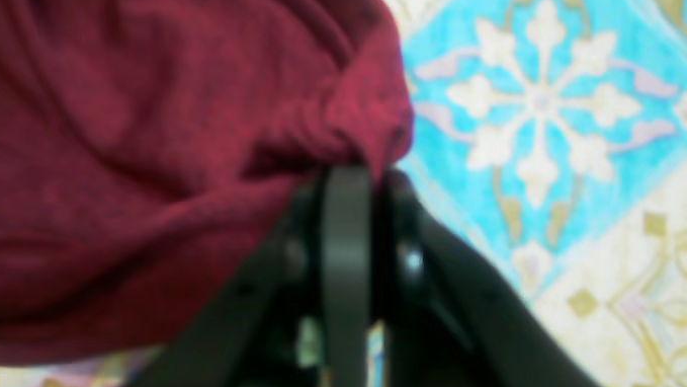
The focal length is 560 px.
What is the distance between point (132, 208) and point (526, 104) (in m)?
0.125

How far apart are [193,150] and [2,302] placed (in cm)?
6.9

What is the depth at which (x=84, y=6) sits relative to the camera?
0.559 ft

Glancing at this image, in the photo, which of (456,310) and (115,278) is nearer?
(456,310)

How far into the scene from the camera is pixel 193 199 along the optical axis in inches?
5.86

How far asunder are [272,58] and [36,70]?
70 millimetres

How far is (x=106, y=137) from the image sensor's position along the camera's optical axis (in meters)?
0.164

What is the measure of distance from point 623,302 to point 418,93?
3.62 inches

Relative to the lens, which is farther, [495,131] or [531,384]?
[495,131]

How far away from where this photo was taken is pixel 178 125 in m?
0.161

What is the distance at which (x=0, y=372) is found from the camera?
177 mm

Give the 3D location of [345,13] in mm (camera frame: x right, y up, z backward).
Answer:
(1, 49, -159)

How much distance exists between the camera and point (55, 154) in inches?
6.60

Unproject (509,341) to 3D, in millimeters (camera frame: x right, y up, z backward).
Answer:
(21, -19, -69)

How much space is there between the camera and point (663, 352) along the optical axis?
162 mm

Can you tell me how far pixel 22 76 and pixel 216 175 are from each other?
66mm

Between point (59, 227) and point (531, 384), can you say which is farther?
point (59, 227)

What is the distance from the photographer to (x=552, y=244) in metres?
0.171

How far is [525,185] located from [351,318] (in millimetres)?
102

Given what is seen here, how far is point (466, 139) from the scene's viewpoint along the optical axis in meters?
0.179

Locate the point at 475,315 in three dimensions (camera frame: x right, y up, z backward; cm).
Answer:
(1.8, -1.6, -7.3)
